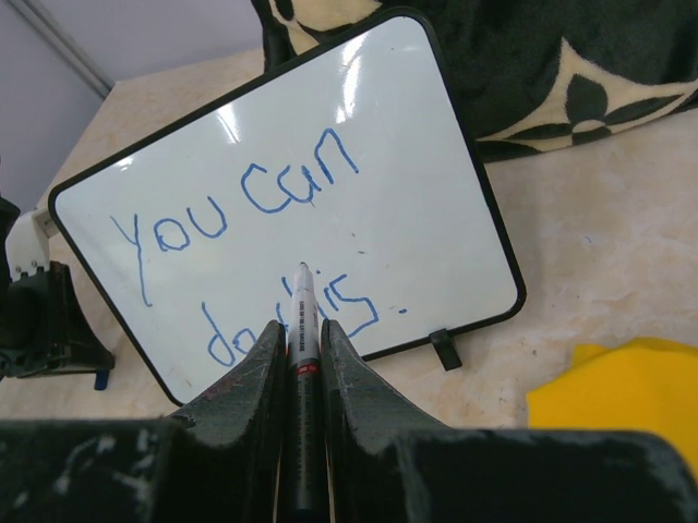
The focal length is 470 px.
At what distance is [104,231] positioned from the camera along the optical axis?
0.344 m

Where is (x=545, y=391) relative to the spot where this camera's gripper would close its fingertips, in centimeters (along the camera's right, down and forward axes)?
(12.4, 5.2, 12.3)

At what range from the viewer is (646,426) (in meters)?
0.242

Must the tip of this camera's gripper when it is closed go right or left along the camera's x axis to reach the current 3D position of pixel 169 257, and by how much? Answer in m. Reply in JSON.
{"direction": "left", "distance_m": 0.121}

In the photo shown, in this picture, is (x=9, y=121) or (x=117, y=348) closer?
(x=117, y=348)

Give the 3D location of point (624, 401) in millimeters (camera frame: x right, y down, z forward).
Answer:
(142, 72, 250)

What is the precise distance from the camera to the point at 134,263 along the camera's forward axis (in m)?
0.352

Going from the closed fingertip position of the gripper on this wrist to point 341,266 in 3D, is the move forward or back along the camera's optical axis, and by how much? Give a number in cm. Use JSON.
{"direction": "forward", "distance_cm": 18.1}

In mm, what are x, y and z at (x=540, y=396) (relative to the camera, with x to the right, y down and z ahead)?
(108, 76, 272)

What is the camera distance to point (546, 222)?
0.389m

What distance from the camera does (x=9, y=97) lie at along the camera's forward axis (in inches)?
29.22

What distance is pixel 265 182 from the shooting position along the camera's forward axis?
12.36 inches

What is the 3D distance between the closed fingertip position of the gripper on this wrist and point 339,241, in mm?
177

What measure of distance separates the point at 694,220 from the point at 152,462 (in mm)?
412

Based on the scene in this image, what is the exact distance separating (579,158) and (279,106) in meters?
0.264

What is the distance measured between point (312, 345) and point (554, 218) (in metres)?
0.327

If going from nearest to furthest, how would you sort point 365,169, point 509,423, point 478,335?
1. point 365,169
2. point 509,423
3. point 478,335

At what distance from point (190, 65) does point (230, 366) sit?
0.608m

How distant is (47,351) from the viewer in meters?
0.390

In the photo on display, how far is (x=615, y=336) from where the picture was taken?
328 mm

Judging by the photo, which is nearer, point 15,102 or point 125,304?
point 125,304

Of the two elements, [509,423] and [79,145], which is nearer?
[509,423]

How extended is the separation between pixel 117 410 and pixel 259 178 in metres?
0.301

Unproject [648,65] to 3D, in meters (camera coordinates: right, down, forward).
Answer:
(0.220, -0.144, 0.359)

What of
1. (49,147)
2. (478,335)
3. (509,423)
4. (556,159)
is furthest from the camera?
(49,147)

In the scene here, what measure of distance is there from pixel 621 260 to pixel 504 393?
0.130 m

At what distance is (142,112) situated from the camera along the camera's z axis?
763 millimetres
